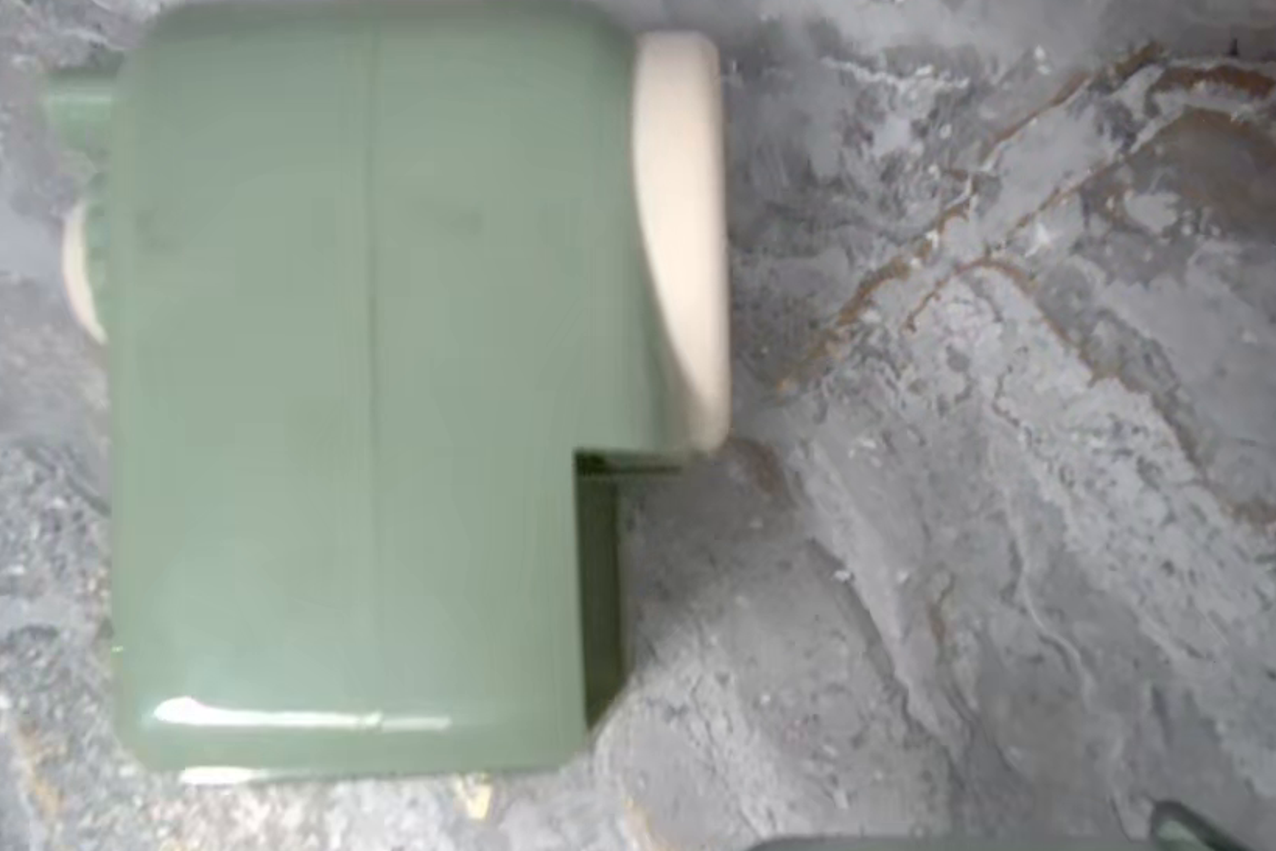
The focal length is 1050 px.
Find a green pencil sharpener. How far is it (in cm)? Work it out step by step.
Pixel: (363, 377)
Opposite edges: (110, 397), (729, 375)
Span in the image = √((729 − 110)² + (397 − 375)²) = 619 px
Actual span ≈ 6.2 cm
Depth = focal length × actual span ÷ span in the image = 1050 × 6.2 ÷ 619 = 10.5 cm
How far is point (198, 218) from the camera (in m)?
0.103
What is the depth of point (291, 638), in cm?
10.2
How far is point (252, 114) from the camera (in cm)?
10.4
